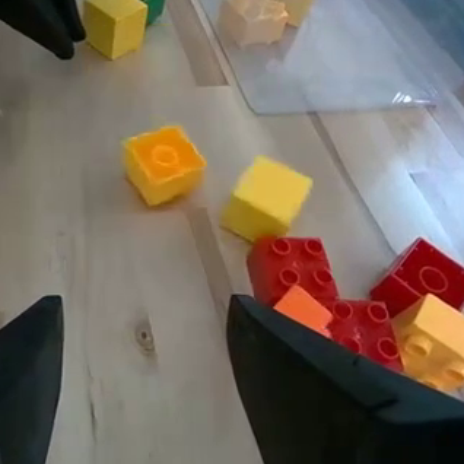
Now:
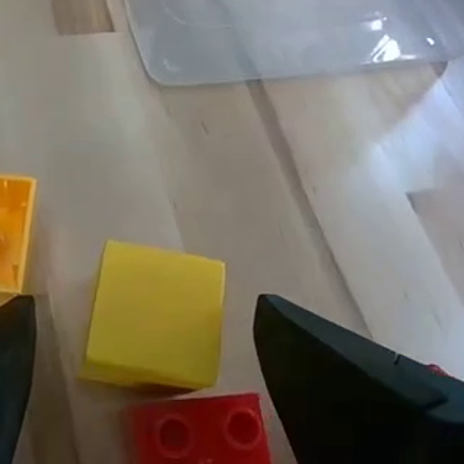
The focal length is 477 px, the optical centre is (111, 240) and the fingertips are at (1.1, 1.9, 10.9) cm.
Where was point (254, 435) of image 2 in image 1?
[320, 249]
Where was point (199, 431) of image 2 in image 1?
[292, 245]
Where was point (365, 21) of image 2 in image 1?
[382, 82]
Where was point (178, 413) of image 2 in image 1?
[281, 237]
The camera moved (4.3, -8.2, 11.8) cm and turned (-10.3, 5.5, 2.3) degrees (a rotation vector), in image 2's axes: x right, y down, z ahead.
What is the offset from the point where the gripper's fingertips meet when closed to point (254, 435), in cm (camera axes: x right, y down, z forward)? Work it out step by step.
Match in image 1: (320, 249)
Lens distortion: small
Without the rotation = (320, 249) rotated by (10.3, -5.5, -2.3) degrees = (268, 156)
Parallax in y = 156 - 435 = -279 px
Pixels from centre = 156 - 240 = -84 px
Depth = (focal length * move down - pixels from centre * move ahead) / parallax = (477 * (-8.2) - (-84) * 11.8) / (-279) = (-3911.4 - (-991.2)) / (-279) = -2920.2 / (-279) = 10.5 cm
Right of the camera = (x - centre x) * depth / focal length = (254 - 111) * 10.5 / 477 = 3.1 cm
Down from the camera = (y - centre y) * depth / focal length = (435 - 240) * 10.5 / 477 = 4.3 cm
Offset = (right, down, depth) - fingertips = (3.1, 4.3, 10.5) - (1.1, 1.9, 10.9) = (2.0, 2.4, -0.4) cm
Between the fingers? no
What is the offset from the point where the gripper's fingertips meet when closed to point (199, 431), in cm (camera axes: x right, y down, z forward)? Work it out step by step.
Match in image 1: (292, 245)
Lens distortion: small
Without the rotation = (292, 245) rotated by (10.3, -5.5, -2.3) degrees = (242, 153)
Parallax in y = 153 - 431 = -278 px
Pixels from centre = 153 - 240 = -87 px
Depth = (focal length * move down - pixels from centre * move ahead) / parallax = (477 * (-8.2) - (-87) * 11.8) / (-278) = (-3911.4 - (-1026.6)) / (-278) = -2884.8 / (-278) = 10.4 cm
Right of the camera = (x - centre x) * depth / focal length = (199 - 111) * 10.4 / 477 = 1.9 cm
Down from the camera = (y - centre y) * depth / focal length = (431 - 240) * 10.4 / 477 = 4.2 cm
Offset = (right, down, depth) - fingertips = (1.9, 4.2, 10.4) - (1.1, 1.9, 10.9) = (0.8, 2.3, -0.5) cm
Between the fingers? no
